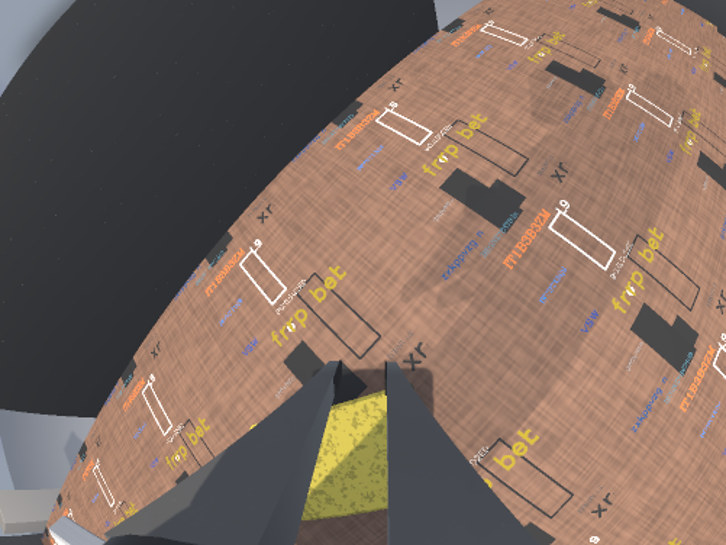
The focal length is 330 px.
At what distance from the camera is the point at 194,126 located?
1.517ft

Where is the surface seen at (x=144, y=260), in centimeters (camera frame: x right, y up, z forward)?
(-42.6, 1.6, 54.7)

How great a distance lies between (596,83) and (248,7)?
489mm

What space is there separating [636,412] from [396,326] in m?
0.166

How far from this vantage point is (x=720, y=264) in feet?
0.450

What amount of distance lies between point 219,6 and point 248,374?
1.617ft

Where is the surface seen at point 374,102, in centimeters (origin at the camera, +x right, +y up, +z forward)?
(0.9, 14.8, 26.1)

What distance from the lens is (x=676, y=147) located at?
0.168m

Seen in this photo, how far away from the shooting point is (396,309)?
0.672ft

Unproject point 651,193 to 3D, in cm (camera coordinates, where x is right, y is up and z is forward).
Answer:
(20.9, 5.3, 16.9)

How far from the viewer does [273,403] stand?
210mm

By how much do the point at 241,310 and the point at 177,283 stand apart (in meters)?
0.518

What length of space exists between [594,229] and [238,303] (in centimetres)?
26.0

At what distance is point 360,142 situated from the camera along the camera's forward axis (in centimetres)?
25.1

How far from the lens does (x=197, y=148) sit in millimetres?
494

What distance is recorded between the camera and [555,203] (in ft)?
0.629

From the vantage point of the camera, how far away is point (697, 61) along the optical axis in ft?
0.563

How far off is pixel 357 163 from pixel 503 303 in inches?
5.89
